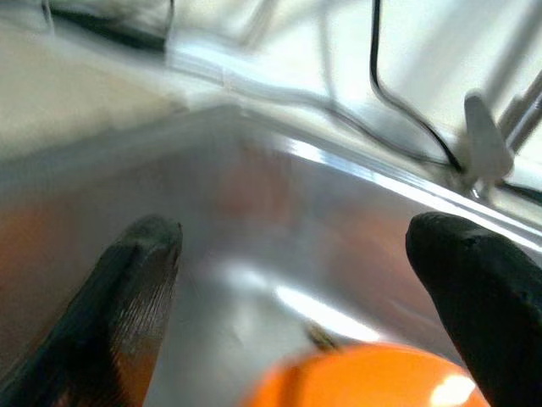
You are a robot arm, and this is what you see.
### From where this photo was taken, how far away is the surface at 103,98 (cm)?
27.9

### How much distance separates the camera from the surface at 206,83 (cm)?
39.4

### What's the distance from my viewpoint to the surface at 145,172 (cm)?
24.3

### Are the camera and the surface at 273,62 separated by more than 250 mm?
Yes.

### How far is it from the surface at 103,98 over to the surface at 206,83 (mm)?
141

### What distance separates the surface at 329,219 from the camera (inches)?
13.2

